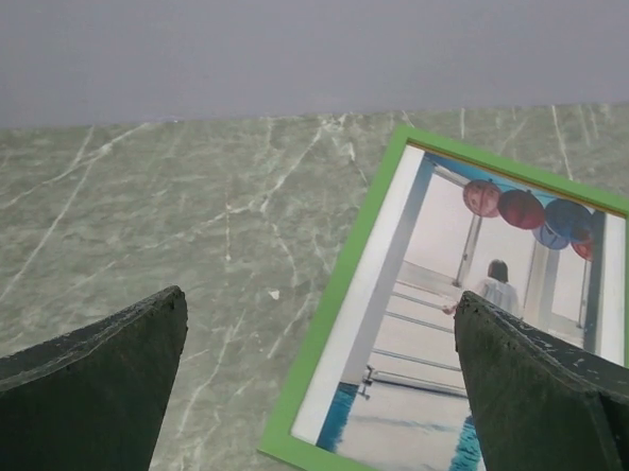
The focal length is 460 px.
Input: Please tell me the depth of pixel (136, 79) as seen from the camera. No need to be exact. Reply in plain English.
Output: The estimated depth of pixel (136, 79) from the camera is 564 millimeters.
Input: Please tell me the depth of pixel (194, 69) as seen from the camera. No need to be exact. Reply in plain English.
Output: The estimated depth of pixel (194, 69) from the camera is 563 millimeters.
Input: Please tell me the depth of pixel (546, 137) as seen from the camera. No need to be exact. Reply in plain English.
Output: The estimated depth of pixel (546, 137) from the camera is 648 millimeters.
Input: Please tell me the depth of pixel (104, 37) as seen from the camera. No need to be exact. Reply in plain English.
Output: The estimated depth of pixel (104, 37) from the camera is 516 millimeters.
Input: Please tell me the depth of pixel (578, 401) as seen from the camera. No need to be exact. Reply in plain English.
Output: The estimated depth of pixel (578, 401) from the camera is 69 millimeters.
